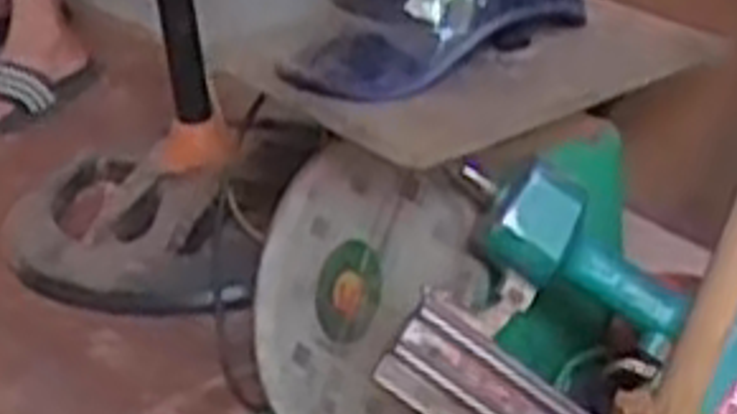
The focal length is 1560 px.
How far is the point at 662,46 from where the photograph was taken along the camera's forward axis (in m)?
1.246

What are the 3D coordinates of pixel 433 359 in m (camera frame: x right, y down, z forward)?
(0.048, 0.114, 1.159)

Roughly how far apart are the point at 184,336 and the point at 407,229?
1.388 ft

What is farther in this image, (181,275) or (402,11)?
(181,275)

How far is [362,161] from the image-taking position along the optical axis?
50.05 inches

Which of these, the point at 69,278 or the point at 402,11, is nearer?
the point at 402,11

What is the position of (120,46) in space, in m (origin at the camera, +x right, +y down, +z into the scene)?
(-0.339, -0.219, 2.141)

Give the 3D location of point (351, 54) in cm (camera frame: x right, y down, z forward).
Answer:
(-1.3, -11.8, 121.0)

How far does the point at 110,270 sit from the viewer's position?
167.2 centimetres

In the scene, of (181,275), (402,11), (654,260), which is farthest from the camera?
(181,275)

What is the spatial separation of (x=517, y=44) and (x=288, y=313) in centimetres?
30.5

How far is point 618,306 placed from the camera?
120.0 centimetres

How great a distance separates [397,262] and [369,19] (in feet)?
0.666

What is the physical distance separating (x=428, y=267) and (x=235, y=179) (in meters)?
0.574

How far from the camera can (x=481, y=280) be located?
1.170 m

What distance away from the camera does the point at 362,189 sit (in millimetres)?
1305

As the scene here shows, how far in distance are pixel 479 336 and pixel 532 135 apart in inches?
7.53

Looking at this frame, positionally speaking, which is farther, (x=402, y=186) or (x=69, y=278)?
(x=69, y=278)

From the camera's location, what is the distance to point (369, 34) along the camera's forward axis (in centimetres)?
121.1

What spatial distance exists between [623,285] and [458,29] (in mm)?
244

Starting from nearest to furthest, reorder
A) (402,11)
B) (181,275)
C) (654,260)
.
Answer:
(402,11)
(654,260)
(181,275)

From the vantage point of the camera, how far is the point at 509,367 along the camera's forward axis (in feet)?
3.832

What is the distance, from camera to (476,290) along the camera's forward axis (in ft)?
3.828
